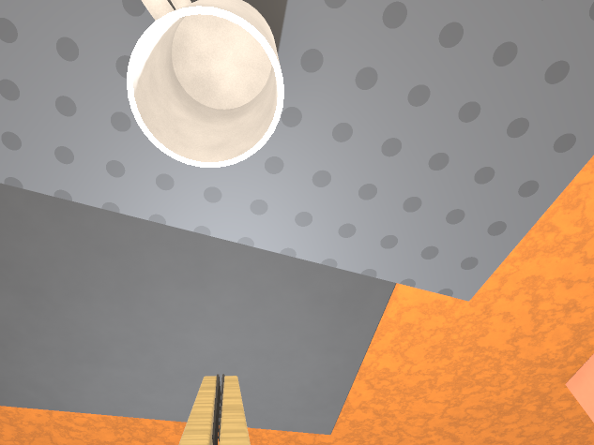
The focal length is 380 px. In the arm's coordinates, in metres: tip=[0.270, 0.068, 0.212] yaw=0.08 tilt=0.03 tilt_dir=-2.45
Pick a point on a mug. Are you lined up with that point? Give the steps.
Mug: pixel (205, 81)
Spot straight below the gripper: (245, 128)
Error right in the picture ~ -0.027 m
Error up in the picture ~ 0.036 m
Picture right, in the arm's axes = (cos(yaw), sin(yaw)) = (cos(0.08), sin(0.08)) = (0.997, 0.080)
Picture up, in the arm's axes = (-sin(yaw), cos(yaw)) = (-0.080, 0.997)
Move = error right * picture right + error up * picture up = -0.027 * (0.997, 0.080) + 0.036 * (-0.080, 0.997) = (-0.030, 0.034) m
New position = tip + move = (0.270, 0.068) + (-0.030, 0.034) = (0.240, 0.102) m
Length of the move = sqrt((-0.030)**2 + 0.034**2) = 0.045 m
Lined up (within 0.02 m)? 0.045 >= 0.02, so no
